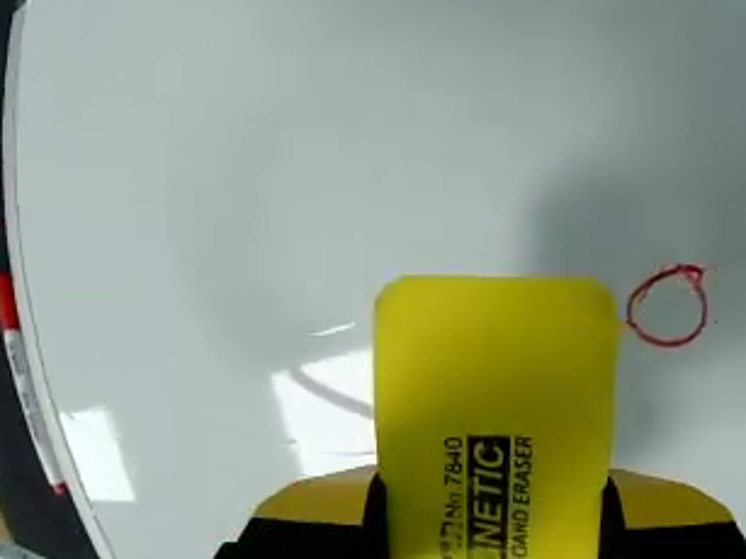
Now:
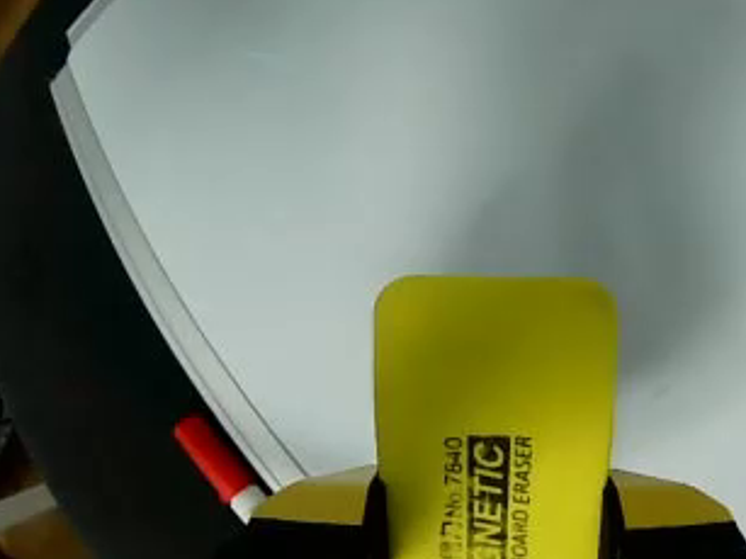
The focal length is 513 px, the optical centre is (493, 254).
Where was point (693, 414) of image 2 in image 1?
[206, 430]
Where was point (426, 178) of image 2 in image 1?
[121, 192]
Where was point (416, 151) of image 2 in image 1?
[123, 172]
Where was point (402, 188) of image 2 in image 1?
[110, 193]
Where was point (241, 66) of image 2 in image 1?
[82, 67]
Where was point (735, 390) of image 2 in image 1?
[236, 434]
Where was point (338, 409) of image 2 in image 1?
[54, 308]
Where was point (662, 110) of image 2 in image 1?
[257, 206]
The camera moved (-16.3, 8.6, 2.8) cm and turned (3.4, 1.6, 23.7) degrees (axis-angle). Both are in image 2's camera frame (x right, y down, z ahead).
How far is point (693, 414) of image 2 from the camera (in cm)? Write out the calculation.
Match in image 1: (206, 430)
Lens distortion: too large to triangulate
Depth by eye ≈ 16.5 cm
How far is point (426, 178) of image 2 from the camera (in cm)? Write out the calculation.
Match in image 1: (121, 192)
Lens distortion: too large to triangulate
Depth by eye ≈ 17.3 cm
